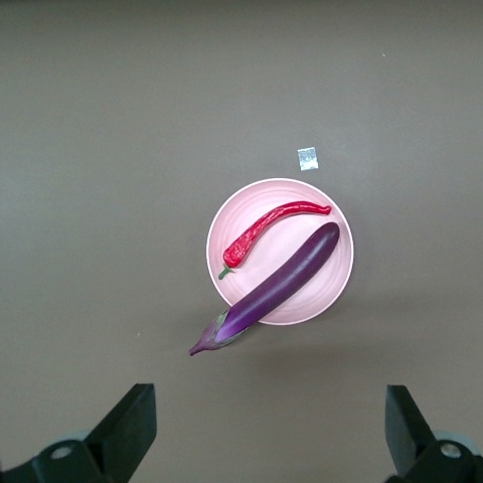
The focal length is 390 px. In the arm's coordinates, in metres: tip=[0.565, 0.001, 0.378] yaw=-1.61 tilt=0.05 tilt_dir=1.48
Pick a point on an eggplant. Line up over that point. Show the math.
Eggplant: at (310, 257)
Going straight down, the gripper lands at: (301, 273)
Gap right in the picture ~ 0.011 m
Gap up in the picture ~ 0.019 m
Picture right, in the arm's axes = (cos(yaw), sin(yaw)) = (cos(-1.61), sin(-1.61)) = (-0.039, -0.999)
Picture up, in the arm's axes = (-sin(yaw), cos(yaw)) = (0.999, -0.039)
Move = gap right * picture right + gap up * picture up = 0.011 * (-0.039, -0.999) + 0.019 * (0.999, -0.039) = (0.019, -0.012) m
Target = tip + move = (0.565, 0.001) + (0.019, -0.012) = (0.584, -0.011) m
Length of the move = sqrt(0.019**2 + (-0.012)**2) = 0.022 m
Already lined up (within 0.02 m)? 0.022 >= 0.02, so no
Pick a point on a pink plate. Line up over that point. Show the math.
Pink plate: at (257, 198)
Going straight down, the gripper lands at: (301, 273)
Gap right in the picture ~ -0.061 m
Gap up in the picture ~ 0.096 m
Picture right, in the arm's axes = (cos(yaw), sin(yaw)) = (cos(-1.61), sin(-1.61)) = (-0.039, -0.999)
Picture up, in the arm's axes = (-sin(yaw), cos(yaw)) = (0.999, -0.039)
Move = gap right * picture right + gap up * picture up = -0.061 * (-0.039, -0.999) + 0.096 * (0.999, -0.039) = (0.098, 0.057) m
Target = tip + move = (0.565, 0.001) + (0.098, 0.057) = (0.663, 0.058) m
Length of the move = sqrt(0.098**2 + 0.057**2) = 0.113 m
Already lined up (within 0.02 m)? 0.113 >= 0.02, so no
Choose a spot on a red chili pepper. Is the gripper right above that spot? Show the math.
Red chili pepper: at (238, 249)
Going straight down, the gripper lands at: (301, 273)
Gap right in the picture ~ -0.084 m
Gap up in the picture ~ 0.029 m
Picture right, in the arm's axes = (cos(yaw), sin(yaw)) = (cos(-1.61), sin(-1.61)) = (-0.039, -0.999)
Picture up, in the arm's axes = (-sin(yaw), cos(yaw)) = (0.999, -0.039)
Move = gap right * picture right + gap up * picture up = -0.084 * (-0.039, -0.999) + 0.029 * (0.999, -0.039) = (0.032, 0.083) m
Target = tip + move = (0.565, 0.001) + (0.032, 0.083) = (0.597, 0.084) m
Length of the move = sqrt(0.032**2 + 0.083**2) = 0.089 m
Lined up (within 0.02 m)? 0.089 >= 0.02, so no
